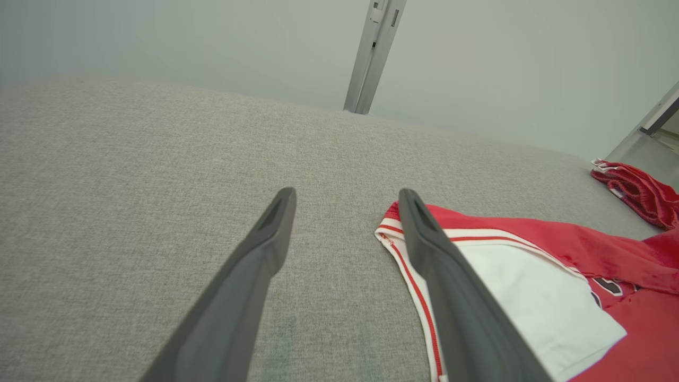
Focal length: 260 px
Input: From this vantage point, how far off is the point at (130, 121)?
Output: 264 millimetres
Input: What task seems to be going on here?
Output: The gripper seems to be handling or folding a piece of cloth.
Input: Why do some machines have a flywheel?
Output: A flywheel stores rotational energy and helps keep the machine's speed steady.
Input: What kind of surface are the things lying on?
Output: A grey, fabric-like surface
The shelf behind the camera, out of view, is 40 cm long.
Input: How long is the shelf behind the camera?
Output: 40 cm
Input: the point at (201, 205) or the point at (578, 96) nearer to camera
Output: The point at (201, 205)
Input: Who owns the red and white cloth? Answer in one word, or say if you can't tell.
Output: Unknown
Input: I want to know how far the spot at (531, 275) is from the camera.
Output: 201 millimetres
